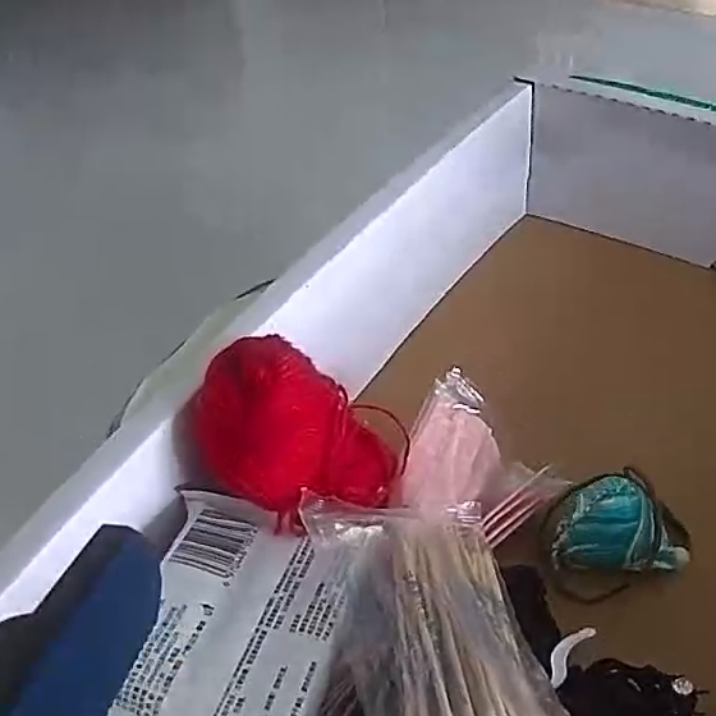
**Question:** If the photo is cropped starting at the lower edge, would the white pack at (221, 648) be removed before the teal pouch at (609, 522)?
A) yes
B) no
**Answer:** A

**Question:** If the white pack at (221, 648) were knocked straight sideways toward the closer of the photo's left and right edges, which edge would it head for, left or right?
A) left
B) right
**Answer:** A

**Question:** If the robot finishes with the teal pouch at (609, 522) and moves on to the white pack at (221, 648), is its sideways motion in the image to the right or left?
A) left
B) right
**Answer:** A

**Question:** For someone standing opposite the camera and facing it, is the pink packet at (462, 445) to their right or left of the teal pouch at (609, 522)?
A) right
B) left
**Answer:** A

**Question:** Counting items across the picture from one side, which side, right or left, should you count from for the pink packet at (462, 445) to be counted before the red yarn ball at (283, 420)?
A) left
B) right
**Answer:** B

